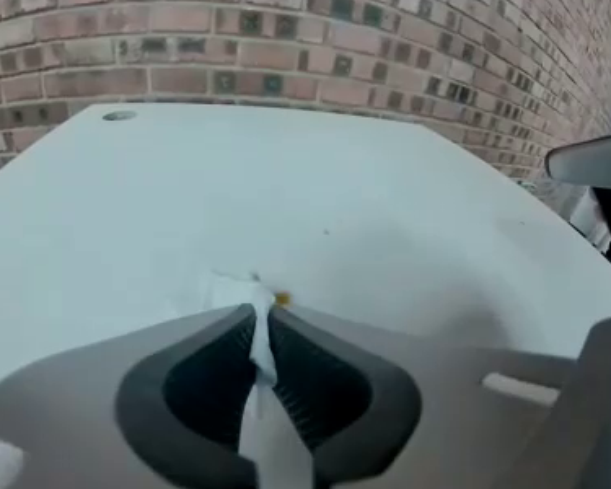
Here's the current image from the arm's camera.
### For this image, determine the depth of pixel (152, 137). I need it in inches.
10.1 inches

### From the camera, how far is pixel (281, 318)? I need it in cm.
10.7 centimetres

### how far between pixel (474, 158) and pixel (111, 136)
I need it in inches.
25.9 inches

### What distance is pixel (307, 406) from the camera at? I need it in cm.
8.7 centimetres

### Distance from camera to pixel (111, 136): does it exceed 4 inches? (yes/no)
yes

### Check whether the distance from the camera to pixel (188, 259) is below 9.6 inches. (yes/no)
yes

